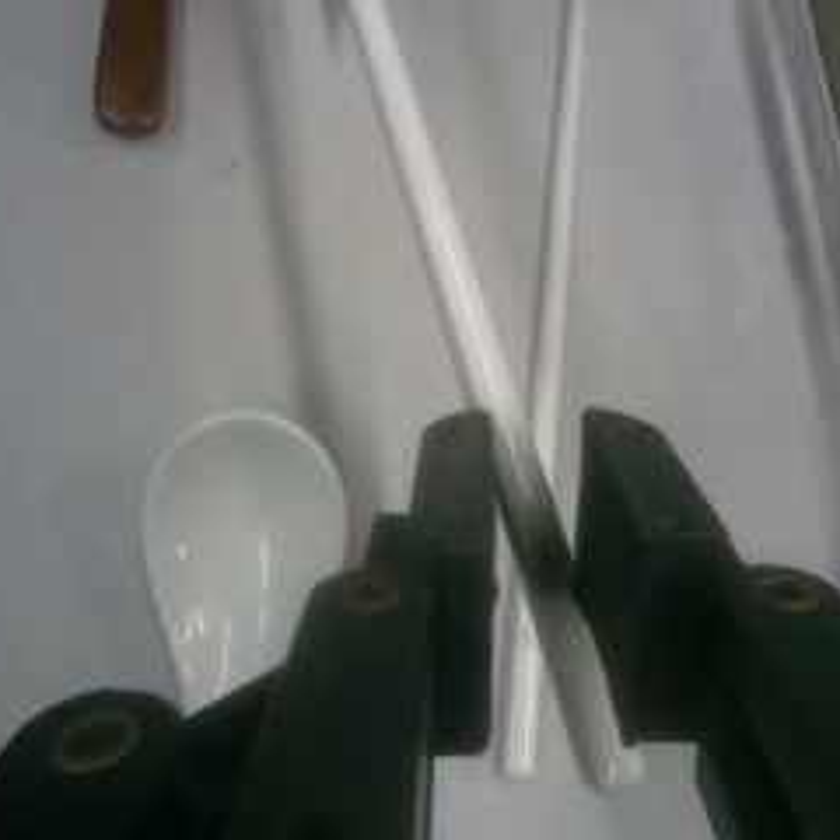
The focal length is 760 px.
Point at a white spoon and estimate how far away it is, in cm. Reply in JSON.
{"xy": [243, 498], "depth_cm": 16.3}
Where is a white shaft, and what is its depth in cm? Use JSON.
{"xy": [523, 691], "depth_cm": 18.3}
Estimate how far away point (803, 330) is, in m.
0.205
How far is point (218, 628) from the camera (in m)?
0.160
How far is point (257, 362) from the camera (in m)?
0.182
